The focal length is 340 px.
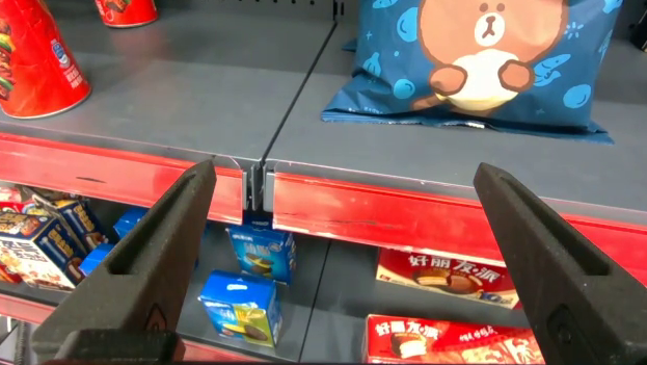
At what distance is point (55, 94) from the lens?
10.88 inches

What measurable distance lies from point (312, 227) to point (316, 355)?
1.242 ft

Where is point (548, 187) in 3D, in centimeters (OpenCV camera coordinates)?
(14.7, 0.3, 22.2)

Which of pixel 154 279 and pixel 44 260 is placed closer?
pixel 154 279

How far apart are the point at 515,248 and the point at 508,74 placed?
19.5 centimetres

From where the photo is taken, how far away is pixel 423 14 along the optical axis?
23.5 cm

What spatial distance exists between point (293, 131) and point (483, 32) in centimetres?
15.2

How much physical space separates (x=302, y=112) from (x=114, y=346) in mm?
246

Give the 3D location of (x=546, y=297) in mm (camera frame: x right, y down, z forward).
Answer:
(56, 29, 85)

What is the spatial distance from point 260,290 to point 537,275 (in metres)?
0.45

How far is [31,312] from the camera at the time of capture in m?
0.60

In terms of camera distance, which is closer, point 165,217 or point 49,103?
point 165,217

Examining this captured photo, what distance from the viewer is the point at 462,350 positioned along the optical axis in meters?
0.45

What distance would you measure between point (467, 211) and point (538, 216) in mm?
130

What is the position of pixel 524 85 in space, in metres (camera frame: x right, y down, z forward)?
(0.149, -0.072, 0.252)

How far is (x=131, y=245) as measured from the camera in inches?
3.13

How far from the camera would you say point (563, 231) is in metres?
0.09

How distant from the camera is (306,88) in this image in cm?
31.7

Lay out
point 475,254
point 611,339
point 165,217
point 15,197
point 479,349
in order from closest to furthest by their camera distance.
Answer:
point 611,339, point 165,217, point 475,254, point 479,349, point 15,197

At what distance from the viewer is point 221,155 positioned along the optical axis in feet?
0.81

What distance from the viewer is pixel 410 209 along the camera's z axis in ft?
0.75

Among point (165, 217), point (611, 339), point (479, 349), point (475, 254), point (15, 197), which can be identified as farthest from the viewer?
point (15, 197)

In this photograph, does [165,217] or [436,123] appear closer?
[165,217]
